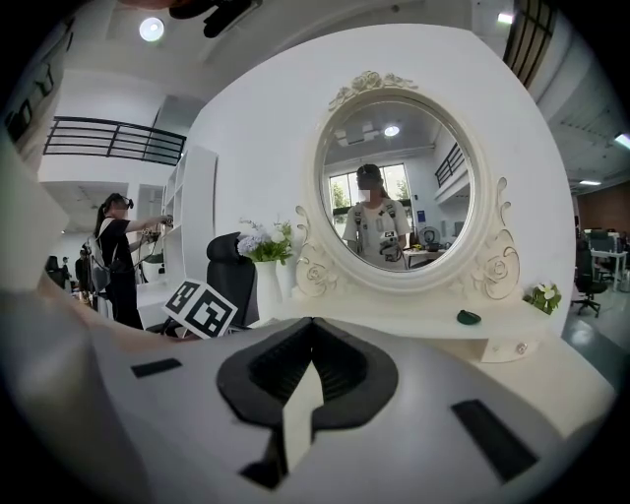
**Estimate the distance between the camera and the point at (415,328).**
0.254 m.

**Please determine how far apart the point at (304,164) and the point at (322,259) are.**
0.319 m.

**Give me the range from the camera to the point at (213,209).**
1.037 m.

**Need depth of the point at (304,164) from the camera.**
0.462 m.

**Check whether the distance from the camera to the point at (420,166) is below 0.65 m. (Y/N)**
Y.

